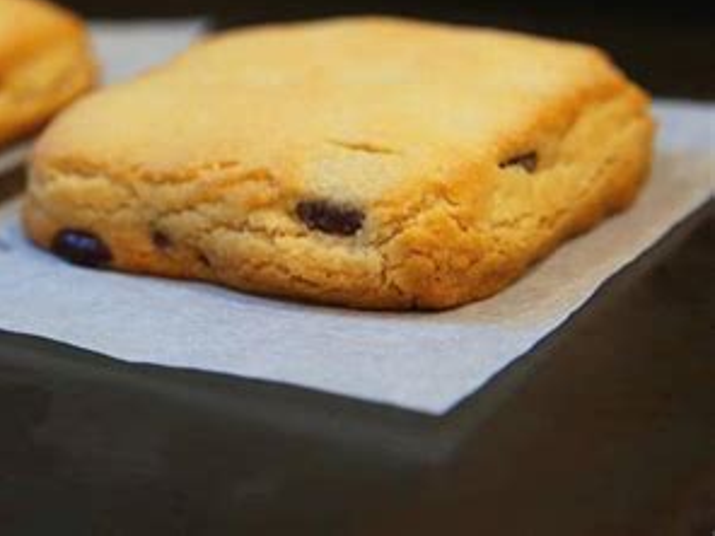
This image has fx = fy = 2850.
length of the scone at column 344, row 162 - 8.8 cm.
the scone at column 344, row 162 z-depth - 39.4 cm.
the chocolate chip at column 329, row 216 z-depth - 39.1 cm.
